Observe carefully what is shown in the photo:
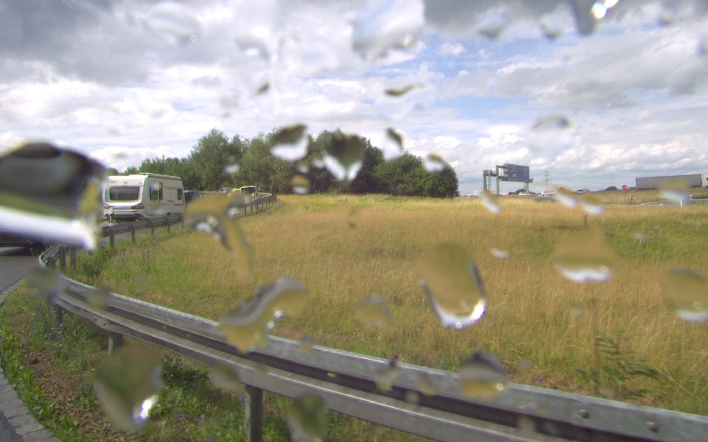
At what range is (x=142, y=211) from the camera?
81.9 ft

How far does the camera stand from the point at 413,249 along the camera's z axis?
60.7ft

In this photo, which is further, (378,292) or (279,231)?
(279,231)

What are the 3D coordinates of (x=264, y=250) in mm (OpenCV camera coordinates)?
(-2803, 896, 15548)

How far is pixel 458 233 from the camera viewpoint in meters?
22.7

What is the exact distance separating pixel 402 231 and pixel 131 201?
45.3 ft

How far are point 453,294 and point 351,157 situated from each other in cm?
6883

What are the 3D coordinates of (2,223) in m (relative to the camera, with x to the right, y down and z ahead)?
(-9.92, 0.06, 13.96)

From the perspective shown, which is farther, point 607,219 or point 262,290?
point 607,219

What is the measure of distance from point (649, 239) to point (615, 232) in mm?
4721

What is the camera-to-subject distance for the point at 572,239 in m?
21.7

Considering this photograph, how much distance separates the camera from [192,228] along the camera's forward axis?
21332 mm

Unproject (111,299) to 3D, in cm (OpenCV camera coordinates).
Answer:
(-389, 121, 801)

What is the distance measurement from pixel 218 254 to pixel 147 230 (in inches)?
277

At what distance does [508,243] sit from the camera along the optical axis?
20.3 metres

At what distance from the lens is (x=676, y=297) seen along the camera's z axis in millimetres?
8665

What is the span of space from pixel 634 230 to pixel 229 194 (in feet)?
164

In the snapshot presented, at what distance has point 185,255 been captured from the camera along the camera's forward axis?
14082 millimetres

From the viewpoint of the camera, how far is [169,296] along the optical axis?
8.42 metres

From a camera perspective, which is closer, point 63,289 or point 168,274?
point 63,289

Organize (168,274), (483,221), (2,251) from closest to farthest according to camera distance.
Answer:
1. (168,274)
2. (2,251)
3. (483,221)

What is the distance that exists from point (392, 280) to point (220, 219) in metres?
20.2

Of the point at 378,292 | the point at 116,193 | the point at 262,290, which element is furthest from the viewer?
the point at 116,193
